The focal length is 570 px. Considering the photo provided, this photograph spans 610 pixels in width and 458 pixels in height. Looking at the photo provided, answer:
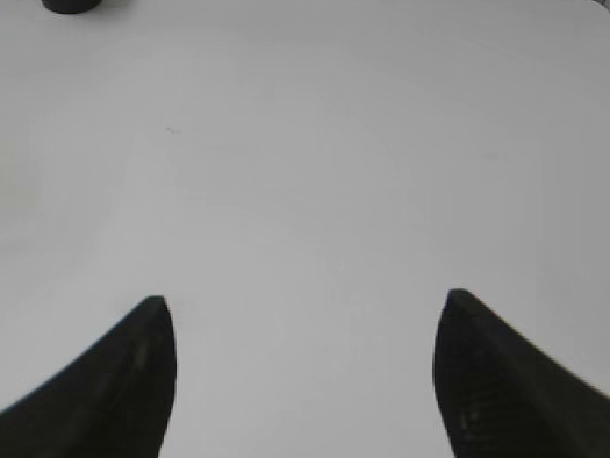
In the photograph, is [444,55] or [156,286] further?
[444,55]

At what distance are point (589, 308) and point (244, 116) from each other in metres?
0.29

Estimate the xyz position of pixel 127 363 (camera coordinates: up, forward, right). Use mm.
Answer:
(-21, 90, -28)

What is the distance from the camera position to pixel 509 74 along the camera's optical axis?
51.3 centimetres

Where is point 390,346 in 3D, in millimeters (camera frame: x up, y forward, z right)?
(-71, 346, 52)

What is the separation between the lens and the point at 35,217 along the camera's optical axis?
38.7cm

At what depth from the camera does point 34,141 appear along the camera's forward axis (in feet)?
1.41

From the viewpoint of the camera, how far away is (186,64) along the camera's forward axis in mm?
493

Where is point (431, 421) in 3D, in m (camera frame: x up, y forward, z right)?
(-0.107, 0.320, 0.071)

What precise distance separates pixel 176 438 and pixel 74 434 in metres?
0.26

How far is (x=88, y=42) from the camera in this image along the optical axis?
0.50m

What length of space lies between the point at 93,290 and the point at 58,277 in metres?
0.03

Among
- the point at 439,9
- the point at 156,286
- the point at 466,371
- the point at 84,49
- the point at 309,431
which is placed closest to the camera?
the point at 466,371

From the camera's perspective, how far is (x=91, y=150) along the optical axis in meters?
0.43

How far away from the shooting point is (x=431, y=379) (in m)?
0.34

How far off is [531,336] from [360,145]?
7.40 inches

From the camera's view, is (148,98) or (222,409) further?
(148,98)

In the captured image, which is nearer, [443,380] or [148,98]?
[443,380]

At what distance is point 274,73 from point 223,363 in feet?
0.87

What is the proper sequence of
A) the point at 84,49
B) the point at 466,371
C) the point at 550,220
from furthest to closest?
the point at 84,49
the point at 550,220
the point at 466,371

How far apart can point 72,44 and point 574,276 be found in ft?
1.45

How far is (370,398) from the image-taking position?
0.33m

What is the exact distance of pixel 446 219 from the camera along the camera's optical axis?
40.8cm
